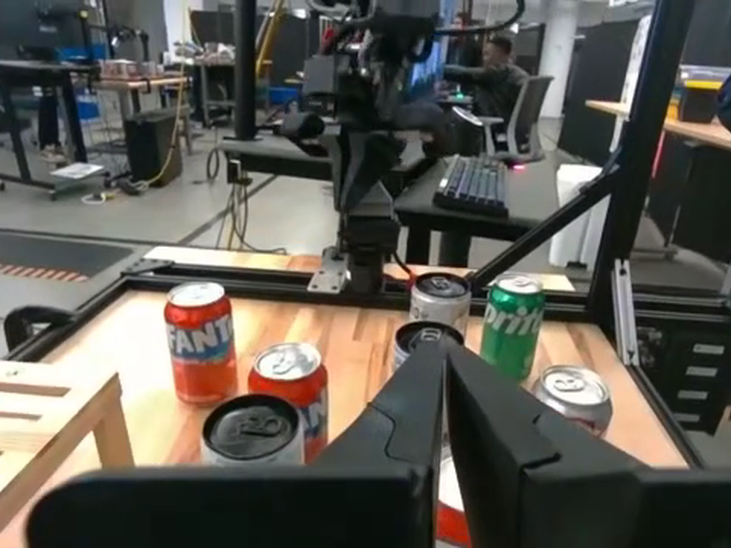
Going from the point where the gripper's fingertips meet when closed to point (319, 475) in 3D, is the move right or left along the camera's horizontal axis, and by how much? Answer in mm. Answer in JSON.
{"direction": "left", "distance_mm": 21}

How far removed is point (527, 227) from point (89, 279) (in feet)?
8.21

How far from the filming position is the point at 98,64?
4.10 metres

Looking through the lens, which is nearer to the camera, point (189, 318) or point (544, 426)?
point (544, 426)

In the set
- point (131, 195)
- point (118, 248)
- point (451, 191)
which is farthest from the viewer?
point (131, 195)

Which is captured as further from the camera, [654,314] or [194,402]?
[654,314]

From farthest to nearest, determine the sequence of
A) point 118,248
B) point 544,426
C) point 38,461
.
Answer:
point 118,248, point 38,461, point 544,426

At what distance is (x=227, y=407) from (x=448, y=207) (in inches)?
31.38

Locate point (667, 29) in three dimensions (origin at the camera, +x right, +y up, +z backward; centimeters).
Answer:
(36.0, 29.1, -56.2)

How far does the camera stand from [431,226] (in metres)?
1.03

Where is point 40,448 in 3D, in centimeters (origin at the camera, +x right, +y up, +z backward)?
(-16.0, -8.6, -25.2)

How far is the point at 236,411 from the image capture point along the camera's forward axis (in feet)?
0.97

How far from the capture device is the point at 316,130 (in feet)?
1.69

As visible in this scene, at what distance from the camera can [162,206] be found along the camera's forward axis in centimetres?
389.6

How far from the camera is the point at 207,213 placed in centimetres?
375.3

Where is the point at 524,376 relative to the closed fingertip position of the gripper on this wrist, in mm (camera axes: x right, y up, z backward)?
(175, -104, -476)

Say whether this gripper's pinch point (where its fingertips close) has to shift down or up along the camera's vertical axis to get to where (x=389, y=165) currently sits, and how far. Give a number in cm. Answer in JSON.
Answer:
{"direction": "up", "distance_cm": 13.0}

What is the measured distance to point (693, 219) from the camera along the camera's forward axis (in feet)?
10.89

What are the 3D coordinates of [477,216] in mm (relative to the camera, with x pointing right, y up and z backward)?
(232, 118, -1008)

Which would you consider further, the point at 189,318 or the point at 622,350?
the point at 622,350

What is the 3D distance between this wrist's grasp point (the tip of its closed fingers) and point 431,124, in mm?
365

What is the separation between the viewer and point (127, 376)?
581 mm

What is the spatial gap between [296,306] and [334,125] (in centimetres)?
32.9

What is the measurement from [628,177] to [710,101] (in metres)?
2.59

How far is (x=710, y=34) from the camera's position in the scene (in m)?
3.03

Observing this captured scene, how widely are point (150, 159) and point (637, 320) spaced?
441.3cm

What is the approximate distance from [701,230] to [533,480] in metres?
4.05
